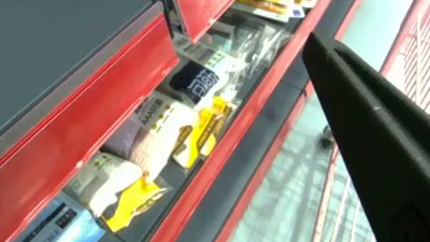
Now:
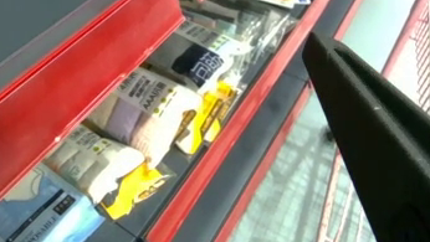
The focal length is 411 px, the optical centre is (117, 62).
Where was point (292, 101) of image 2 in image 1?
[288, 109]
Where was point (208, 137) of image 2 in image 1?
[204, 151]
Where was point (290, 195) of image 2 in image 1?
[285, 202]
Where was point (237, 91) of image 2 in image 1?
[232, 106]
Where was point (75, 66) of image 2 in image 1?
[80, 114]
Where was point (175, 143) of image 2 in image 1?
[173, 157]
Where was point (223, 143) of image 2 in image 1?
[220, 153]
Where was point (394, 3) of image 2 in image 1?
[389, 10]
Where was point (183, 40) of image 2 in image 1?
[180, 57]
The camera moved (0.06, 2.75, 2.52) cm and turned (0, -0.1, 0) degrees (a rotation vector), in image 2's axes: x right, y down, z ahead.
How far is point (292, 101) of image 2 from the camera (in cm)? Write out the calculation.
Same point in image 1: (288, 109)
Lens distortion: small
Corrected for the turn = (288, 109) rotated by (0, 0.1, 0) degrees = (289, 109)
Shift in y = 109 - 101 = 8 px, too small to triangulate
Depth: about 120.8 cm
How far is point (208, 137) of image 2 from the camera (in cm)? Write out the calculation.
Same point in image 1: (204, 151)
Lens distortion: small
Corrected for the turn = (204, 151) rotated by (0, 0.1, 0) degrees = (205, 151)
Shift in y = 151 - 137 = 14 px
Pixels from centre = 151 - 62 = 89 px
Depth = (focal length * move down - pixels from centre * move ahead) / shift = (411 * 2.75 - 89 * 2.52) / 14 = (1130.25 - 224.28) / 14 = 905.97 / 14 = 64.7 cm
